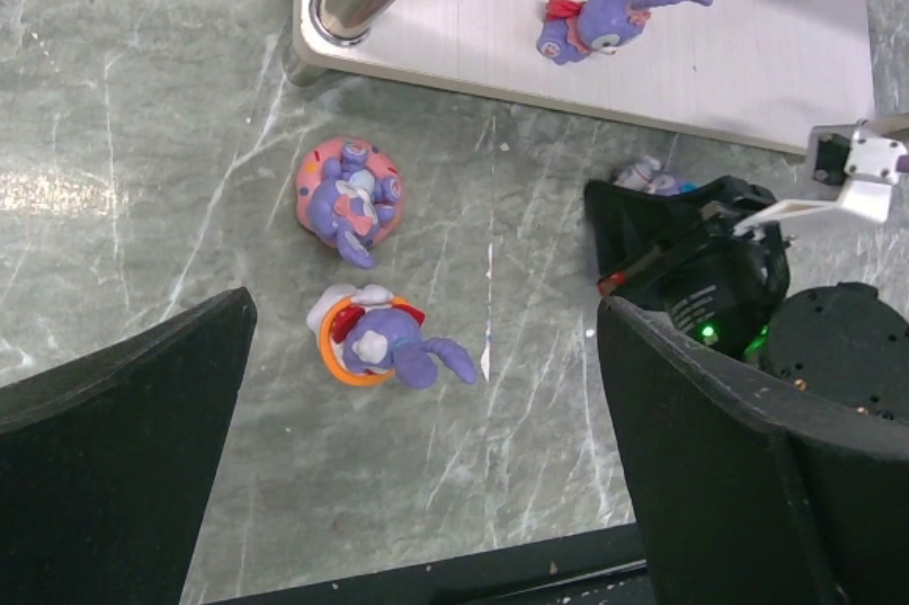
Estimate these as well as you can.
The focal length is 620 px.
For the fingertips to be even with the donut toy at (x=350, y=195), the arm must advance 4.9 inches.
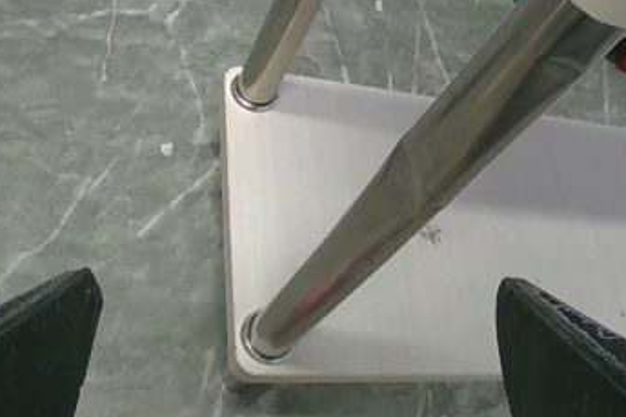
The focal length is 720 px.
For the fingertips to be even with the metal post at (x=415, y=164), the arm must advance 3.0 inches.
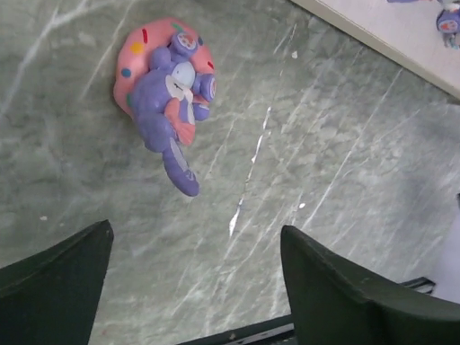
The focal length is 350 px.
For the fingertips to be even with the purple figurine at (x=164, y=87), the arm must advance 2.3 inches.
